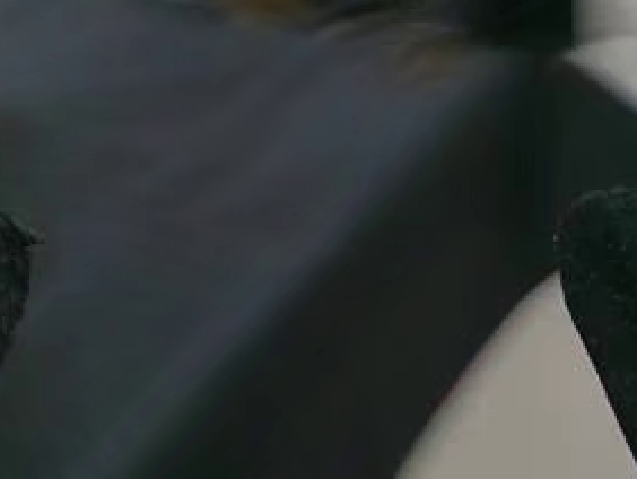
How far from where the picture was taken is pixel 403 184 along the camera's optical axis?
359 mm

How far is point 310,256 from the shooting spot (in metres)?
0.325

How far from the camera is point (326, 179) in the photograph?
36.1 centimetres

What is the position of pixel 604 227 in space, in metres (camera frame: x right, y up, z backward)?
(0.028, 0.002, -0.096)

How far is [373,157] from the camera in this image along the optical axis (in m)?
0.369

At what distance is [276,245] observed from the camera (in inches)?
13.02

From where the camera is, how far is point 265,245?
33.1cm

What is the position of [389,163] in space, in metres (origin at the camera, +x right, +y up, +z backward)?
(0.027, 0.030, -0.365)

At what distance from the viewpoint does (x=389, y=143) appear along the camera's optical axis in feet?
1.229

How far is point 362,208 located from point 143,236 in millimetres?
81

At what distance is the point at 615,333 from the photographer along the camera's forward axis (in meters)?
0.095

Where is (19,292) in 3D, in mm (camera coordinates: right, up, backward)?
(-33, -6, -99)

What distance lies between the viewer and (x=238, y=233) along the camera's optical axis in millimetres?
337
